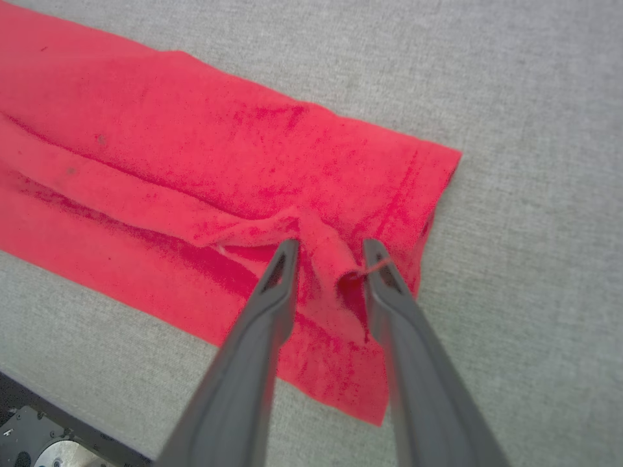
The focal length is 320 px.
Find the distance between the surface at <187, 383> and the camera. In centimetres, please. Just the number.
15.6
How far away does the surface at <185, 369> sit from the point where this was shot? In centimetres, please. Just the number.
15.6
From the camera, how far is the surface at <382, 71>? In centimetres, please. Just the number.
15.6
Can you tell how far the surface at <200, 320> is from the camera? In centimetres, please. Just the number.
15.2
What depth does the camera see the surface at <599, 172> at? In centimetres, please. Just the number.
13.0
